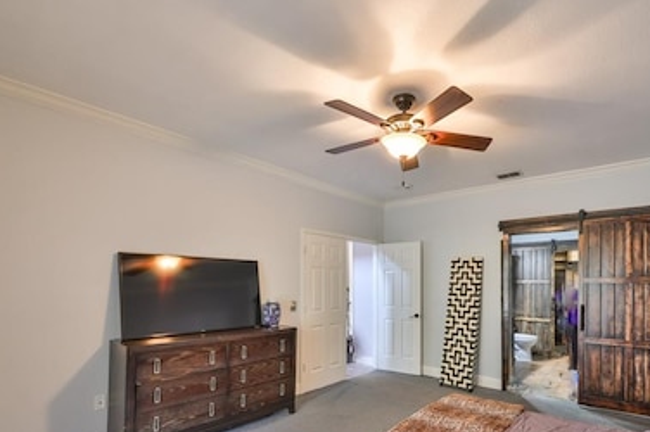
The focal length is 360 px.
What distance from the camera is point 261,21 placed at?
6.99ft

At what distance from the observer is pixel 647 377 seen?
3.01 m

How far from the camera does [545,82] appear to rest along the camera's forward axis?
7.62 ft

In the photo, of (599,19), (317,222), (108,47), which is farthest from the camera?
(317,222)

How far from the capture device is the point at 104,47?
253cm

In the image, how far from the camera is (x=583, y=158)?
3471 mm

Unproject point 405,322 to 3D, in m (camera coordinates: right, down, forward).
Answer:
(1.26, 1.64, 5.12)

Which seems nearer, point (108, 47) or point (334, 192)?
point (108, 47)

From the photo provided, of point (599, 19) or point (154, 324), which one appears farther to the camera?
point (154, 324)

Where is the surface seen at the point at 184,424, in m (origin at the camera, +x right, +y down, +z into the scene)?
(-1.12, 1.74, 2.96)

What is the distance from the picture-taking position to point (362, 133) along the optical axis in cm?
339

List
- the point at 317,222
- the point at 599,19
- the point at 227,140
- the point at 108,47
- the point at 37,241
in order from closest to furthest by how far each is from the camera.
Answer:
1. the point at 599,19
2. the point at 108,47
3. the point at 37,241
4. the point at 227,140
5. the point at 317,222

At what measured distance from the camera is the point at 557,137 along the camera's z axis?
3.08 meters

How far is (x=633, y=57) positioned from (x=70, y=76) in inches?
140

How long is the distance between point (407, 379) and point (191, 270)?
10.5ft

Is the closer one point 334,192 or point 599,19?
point 599,19

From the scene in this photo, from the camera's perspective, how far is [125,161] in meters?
3.50

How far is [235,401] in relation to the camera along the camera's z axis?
3268 millimetres

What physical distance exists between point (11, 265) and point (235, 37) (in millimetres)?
2225

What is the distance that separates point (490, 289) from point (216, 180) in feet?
11.6

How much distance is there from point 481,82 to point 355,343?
4.95 metres

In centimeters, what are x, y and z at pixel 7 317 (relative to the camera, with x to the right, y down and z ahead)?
(-212, 75, 282)

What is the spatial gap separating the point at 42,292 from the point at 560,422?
3773 mm
